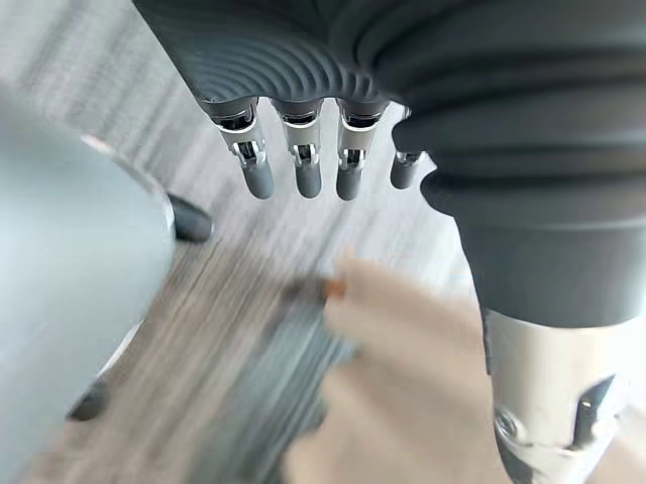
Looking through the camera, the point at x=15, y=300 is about 98 millimetres away.
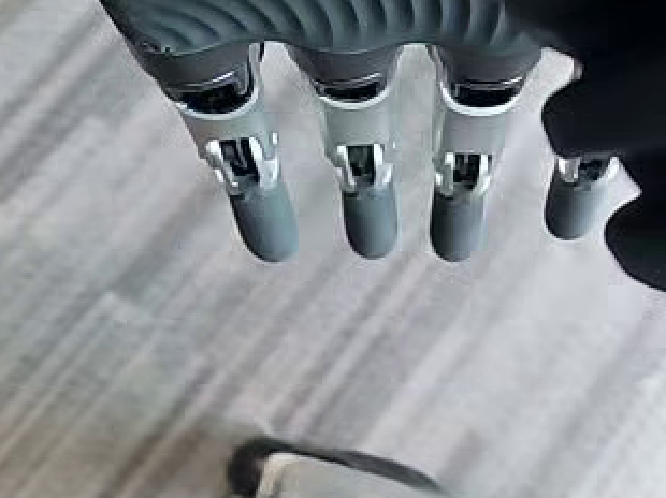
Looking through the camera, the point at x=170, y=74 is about 124 millimetres away.
